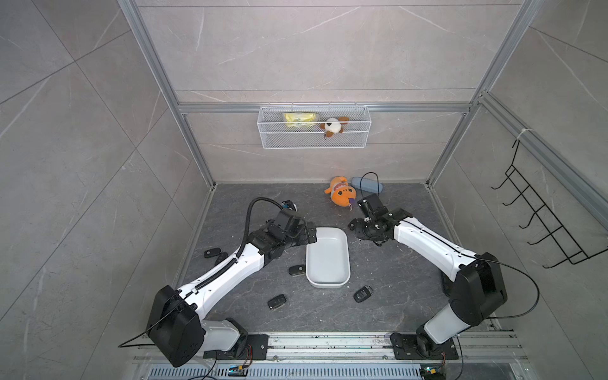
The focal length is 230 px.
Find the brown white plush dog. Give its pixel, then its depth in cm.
(330, 129), 87.4 cm
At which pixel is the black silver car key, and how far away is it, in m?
(360, 295), 0.845 m
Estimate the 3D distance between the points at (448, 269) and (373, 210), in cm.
24.9
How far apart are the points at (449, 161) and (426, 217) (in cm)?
30.6
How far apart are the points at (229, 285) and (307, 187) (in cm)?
78.7
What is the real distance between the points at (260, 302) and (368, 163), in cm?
81.4
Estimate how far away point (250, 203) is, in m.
0.64
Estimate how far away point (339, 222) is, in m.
1.07
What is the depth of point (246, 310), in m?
0.83
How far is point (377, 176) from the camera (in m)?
0.76
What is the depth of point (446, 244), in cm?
51.0
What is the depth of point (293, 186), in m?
1.22
